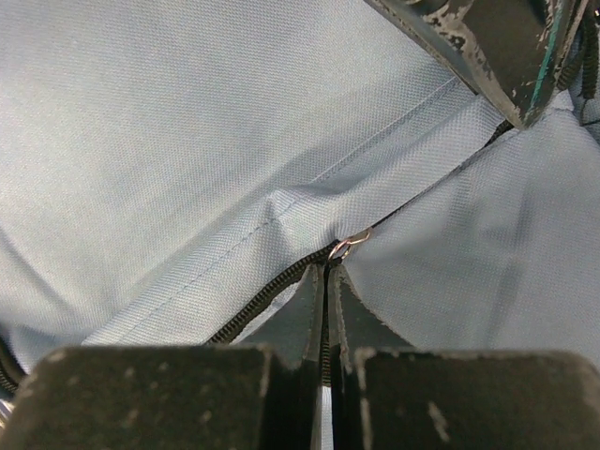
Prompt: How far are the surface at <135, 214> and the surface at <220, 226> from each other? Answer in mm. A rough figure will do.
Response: 39

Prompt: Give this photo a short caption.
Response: Gripper at a zip on grey fabric

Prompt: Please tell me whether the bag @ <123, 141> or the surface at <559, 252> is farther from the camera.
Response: bag @ <123, 141>

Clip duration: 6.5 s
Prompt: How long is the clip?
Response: 6.5 s

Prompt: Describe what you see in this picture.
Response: Dark gripper fingers reach toward a small metal ring on a black zip running across light grey-blue fabric, with a worn dark object at the upper right.

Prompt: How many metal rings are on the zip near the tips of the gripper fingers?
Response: One

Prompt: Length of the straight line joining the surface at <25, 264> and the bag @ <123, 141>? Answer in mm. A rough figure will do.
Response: 78

